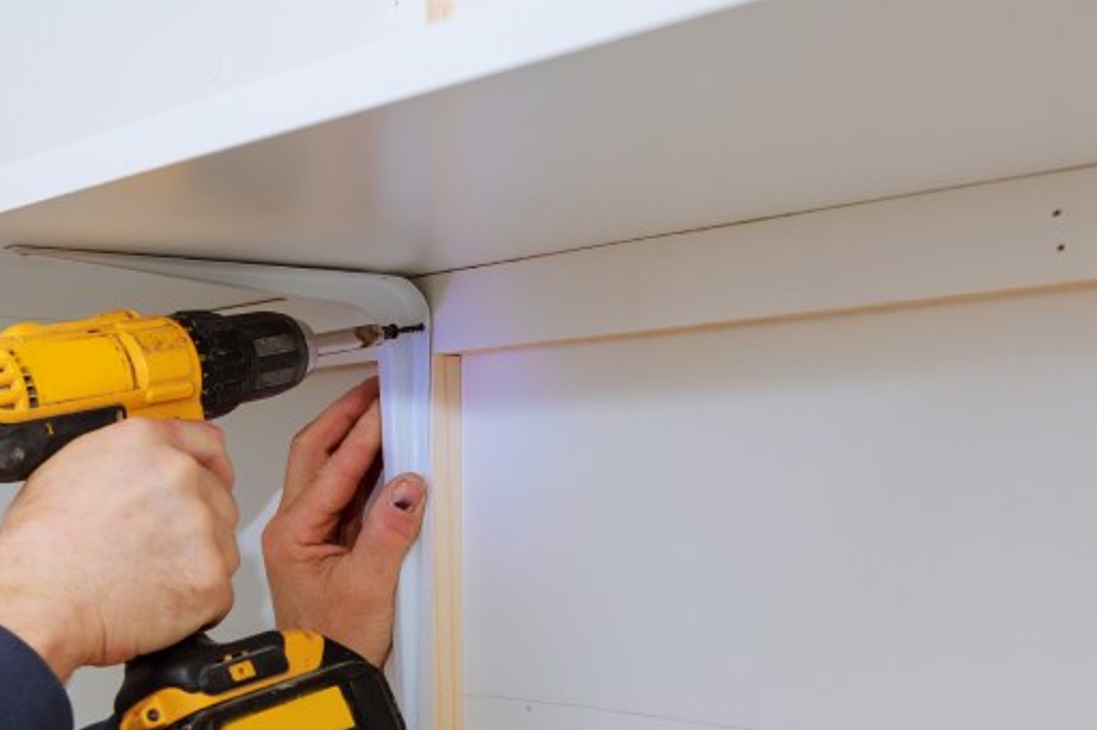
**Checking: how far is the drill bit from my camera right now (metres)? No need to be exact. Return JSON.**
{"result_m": 0.77}

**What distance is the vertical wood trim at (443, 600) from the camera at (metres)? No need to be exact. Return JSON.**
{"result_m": 0.78}

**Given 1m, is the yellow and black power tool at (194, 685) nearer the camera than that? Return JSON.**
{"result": true}

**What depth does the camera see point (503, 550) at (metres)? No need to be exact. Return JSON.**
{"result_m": 0.77}

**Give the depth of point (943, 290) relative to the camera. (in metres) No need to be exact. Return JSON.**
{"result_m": 0.63}

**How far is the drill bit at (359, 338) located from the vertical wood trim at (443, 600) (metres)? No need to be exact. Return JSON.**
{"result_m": 0.12}

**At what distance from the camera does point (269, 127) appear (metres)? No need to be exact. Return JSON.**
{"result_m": 0.53}

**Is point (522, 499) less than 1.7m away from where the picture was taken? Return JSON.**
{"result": true}

